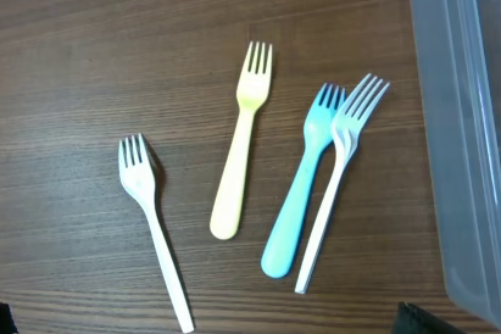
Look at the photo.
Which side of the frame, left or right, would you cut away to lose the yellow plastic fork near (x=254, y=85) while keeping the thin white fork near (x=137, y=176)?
right

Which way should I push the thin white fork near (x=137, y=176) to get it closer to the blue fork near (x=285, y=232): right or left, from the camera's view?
right

